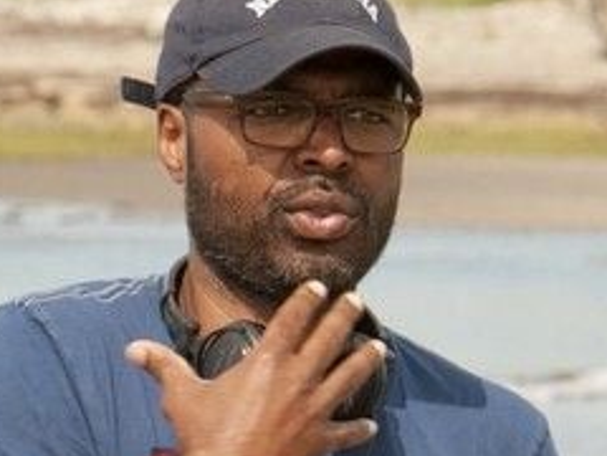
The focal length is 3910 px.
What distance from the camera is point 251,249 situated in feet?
9.55

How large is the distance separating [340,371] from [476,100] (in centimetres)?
3348

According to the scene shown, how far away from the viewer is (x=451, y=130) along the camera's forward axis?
1353 inches

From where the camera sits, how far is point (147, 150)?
3307 centimetres

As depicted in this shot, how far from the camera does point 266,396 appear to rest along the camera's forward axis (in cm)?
267

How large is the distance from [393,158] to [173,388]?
0.35 metres

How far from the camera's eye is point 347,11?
2910 millimetres

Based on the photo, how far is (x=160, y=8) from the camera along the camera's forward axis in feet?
159

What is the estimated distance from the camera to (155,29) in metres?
47.0

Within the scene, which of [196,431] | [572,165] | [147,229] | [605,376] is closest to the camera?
[196,431]

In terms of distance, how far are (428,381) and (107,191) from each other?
88.0 feet

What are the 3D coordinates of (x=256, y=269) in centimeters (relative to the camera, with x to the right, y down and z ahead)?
(-3, 3, 291)

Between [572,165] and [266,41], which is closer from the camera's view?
[266,41]

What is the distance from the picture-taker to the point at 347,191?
9.62 ft

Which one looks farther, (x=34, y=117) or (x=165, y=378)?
(x=34, y=117)

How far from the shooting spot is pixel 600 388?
16.6 metres

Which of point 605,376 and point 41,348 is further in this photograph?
point 605,376

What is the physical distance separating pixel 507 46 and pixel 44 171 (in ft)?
32.7

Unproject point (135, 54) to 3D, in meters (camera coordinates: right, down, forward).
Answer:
(-1.83, -1.89, 42.78)

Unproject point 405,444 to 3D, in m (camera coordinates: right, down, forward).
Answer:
(0.08, 0.16, 2.98)

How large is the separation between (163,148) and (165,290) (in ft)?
0.41

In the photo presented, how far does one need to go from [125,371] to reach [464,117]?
32117 millimetres

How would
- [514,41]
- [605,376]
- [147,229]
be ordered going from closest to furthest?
1. [605,376]
2. [147,229]
3. [514,41]
